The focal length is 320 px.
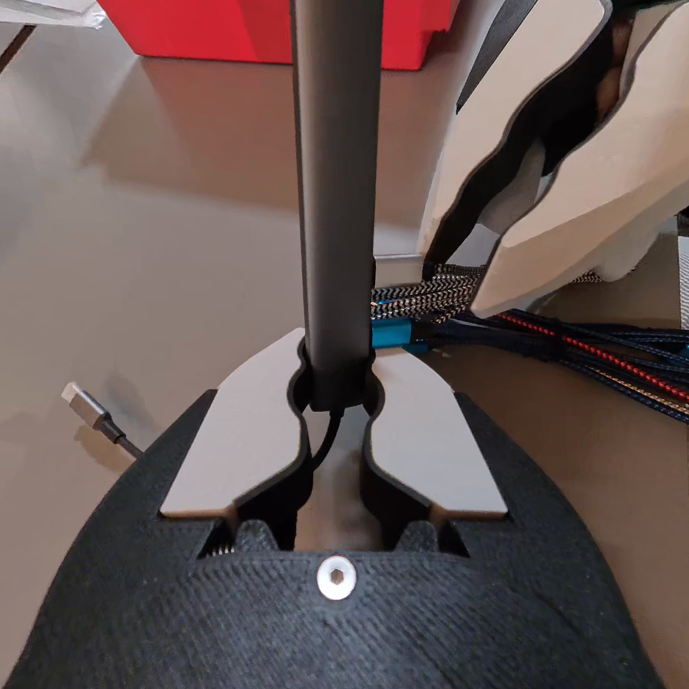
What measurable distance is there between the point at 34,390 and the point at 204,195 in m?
0.169

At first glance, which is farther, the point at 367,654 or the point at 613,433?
the point at 613,433

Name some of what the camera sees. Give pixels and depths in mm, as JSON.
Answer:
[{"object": "beige table", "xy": [132, 244], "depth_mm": 230}, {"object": "grey hub", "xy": [336, 174], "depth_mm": 85}, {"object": "red bin", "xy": [207, 16], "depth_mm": 255}]

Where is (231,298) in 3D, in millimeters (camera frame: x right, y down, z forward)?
(-71, -29, 203)

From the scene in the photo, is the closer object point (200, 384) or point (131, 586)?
point (131, 586)

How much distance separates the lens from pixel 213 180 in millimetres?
241

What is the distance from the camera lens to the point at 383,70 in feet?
0.838

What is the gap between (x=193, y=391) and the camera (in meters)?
0.184

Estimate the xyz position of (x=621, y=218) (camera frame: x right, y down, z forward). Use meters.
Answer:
(0.065, -0.030, 0.078)

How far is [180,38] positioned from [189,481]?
36.7 centimetres

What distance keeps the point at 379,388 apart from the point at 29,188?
34.9cm

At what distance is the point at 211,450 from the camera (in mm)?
75

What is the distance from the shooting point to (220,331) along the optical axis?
0.195 m

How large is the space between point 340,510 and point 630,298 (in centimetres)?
18.1

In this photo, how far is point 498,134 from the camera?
0.334ft

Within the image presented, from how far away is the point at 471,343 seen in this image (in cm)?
15.7

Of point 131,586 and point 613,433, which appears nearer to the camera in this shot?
point 131,586

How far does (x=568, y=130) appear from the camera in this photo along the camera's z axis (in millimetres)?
120
